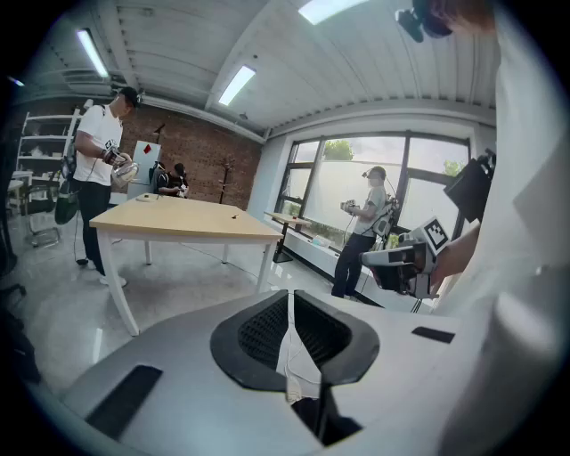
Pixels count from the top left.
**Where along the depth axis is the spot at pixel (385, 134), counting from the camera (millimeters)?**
about 1684 millimeters

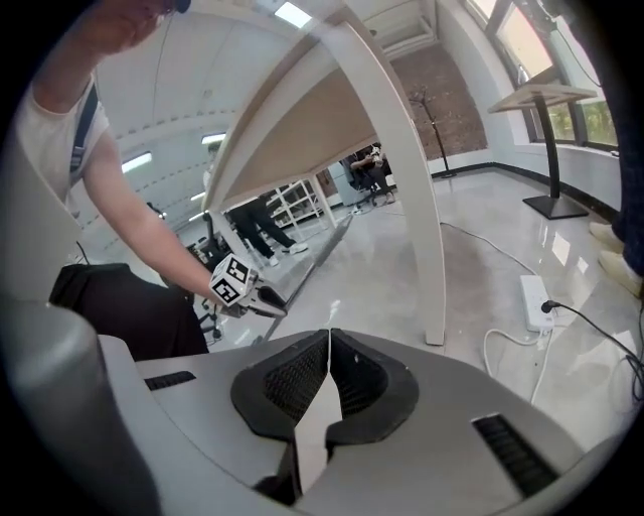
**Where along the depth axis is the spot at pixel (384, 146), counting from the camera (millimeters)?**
about 186 millimeters

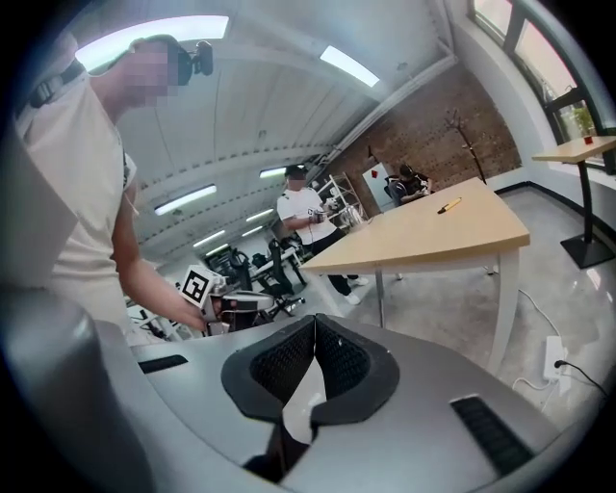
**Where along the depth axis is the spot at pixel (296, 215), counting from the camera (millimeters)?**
about 1374 millimeters

